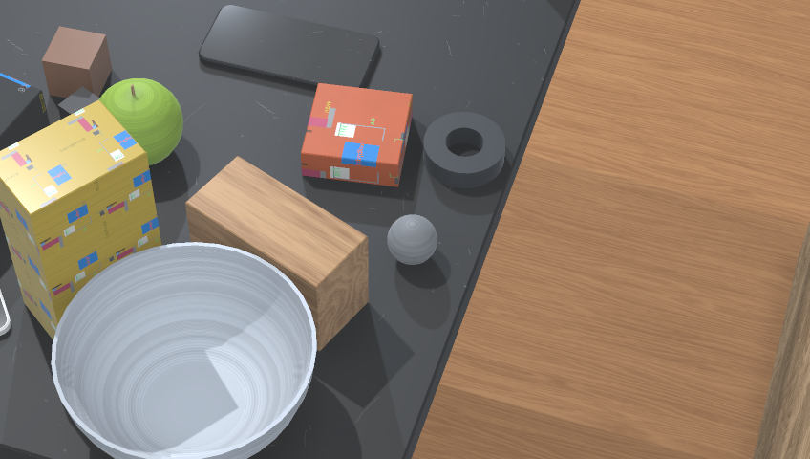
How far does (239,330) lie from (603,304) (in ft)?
3.582

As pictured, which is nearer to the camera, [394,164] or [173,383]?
[173,383]

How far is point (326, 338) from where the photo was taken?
1.301 metres

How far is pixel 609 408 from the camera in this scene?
2206 millimetres

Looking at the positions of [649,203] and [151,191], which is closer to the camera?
[151,191]

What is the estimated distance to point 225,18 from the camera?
151.5 centimetres

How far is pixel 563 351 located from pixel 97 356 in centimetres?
109.3

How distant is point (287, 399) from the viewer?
48.95 inches

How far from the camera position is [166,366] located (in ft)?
4.226

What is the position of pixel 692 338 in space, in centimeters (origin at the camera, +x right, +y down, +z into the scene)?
(38.4, 14.6, 227.6)

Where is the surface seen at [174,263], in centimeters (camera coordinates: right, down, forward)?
(-17.3, 2.5, 127.7)

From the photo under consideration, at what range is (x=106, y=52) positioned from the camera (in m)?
1.463

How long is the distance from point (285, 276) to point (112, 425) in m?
0.166

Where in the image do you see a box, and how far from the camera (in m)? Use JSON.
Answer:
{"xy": [74, 207], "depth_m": 1.186}

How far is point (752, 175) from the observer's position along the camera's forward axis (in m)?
2.455

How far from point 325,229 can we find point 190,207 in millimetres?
105

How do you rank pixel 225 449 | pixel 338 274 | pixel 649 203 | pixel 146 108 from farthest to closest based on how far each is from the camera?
pixel 649 203 → pixel 146 108 → pixel 338 274 → pixel 225 449

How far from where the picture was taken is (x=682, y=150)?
8.147ft
